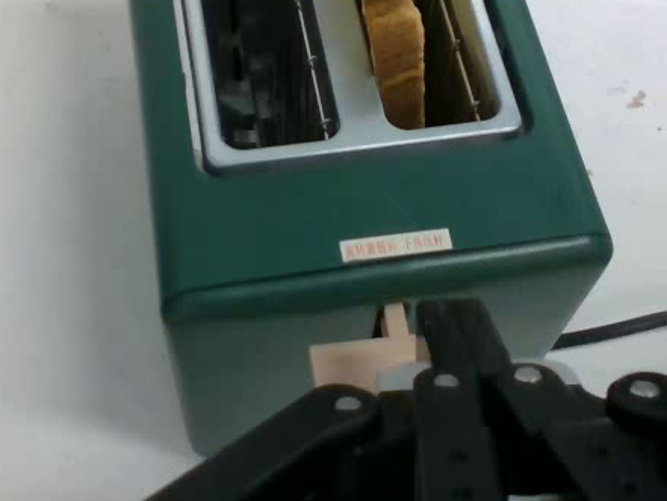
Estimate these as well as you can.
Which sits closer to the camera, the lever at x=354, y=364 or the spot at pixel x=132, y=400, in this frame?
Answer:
the lever at x=354, y=364
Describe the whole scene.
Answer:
A green toaster with a silver top panel sits on a white surface, with a slice of bread in one slot and the other slot empty. A black gripper reaches in from the bottom edge, close to a pale lever on the toaster's front. A black cord runs off to the right.
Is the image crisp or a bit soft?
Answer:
A bit soft
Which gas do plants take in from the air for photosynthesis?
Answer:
Carbon dioxide
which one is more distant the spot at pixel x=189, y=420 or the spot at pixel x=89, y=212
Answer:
the spot at pixel x=89, y=212
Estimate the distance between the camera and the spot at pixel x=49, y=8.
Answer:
47.8cm
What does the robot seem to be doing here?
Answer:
Operating a toaster's lever
